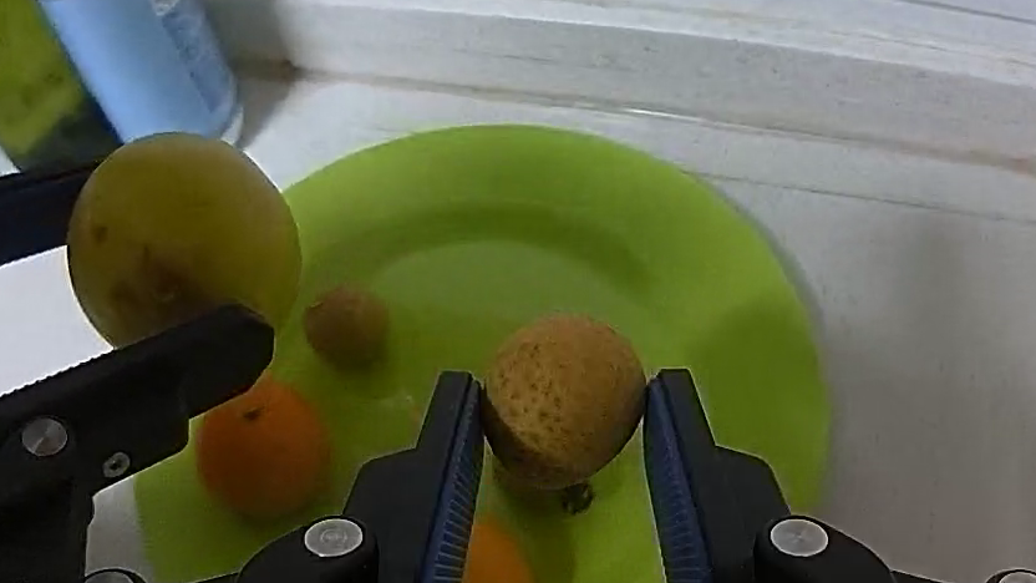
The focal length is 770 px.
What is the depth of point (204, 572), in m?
0.192
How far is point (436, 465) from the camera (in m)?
0.093
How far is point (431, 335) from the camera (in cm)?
25.5
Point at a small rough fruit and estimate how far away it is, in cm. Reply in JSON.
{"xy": [562, 401], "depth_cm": 11.1}
